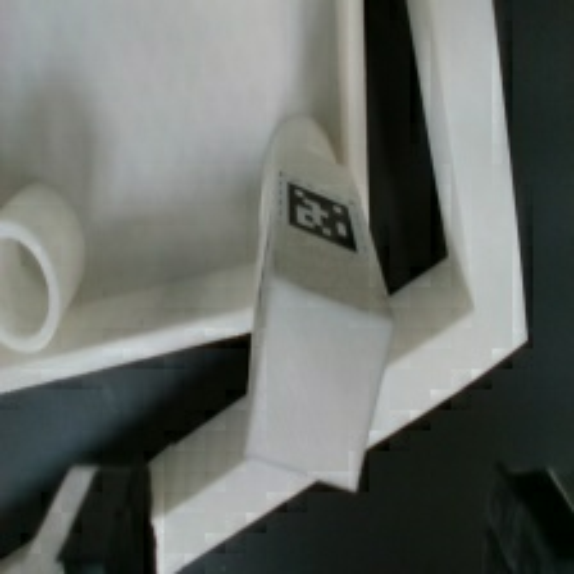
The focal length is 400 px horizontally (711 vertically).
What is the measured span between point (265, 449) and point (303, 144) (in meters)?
0.084

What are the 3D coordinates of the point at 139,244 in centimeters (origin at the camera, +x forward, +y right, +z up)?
(18.2, -6.8, 1.0)

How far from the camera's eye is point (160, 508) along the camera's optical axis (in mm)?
193

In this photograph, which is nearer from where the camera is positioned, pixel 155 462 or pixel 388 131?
pixel 388 131

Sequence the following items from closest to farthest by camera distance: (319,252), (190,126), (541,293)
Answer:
(319,252) → (190,126) → (541,293)

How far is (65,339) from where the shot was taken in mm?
171

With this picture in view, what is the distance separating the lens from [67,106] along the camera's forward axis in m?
0.166

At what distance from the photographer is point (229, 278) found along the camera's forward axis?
18.6cm

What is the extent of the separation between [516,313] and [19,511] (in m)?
0.255

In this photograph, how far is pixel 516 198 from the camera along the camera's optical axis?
0.186 metres

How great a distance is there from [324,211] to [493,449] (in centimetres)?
15.6

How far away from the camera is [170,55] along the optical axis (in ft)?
0.533

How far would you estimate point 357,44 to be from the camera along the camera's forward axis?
0.163 meters

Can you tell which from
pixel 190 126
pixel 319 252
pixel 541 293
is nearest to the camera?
pixel 319 252

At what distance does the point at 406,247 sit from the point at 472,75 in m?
0.057

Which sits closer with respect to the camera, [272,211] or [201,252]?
[272,211]

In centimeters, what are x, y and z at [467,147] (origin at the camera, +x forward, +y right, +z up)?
(15.0, 6.5, 2.8)

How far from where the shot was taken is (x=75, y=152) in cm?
17.0

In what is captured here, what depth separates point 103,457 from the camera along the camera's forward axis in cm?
21.4

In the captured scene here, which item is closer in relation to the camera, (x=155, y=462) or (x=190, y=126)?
(x=190, y=126)

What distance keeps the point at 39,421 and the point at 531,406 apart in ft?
0.840

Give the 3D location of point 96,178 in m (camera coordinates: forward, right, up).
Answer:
(0.173, -0.083, 0.025)

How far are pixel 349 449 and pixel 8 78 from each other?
0.517ft
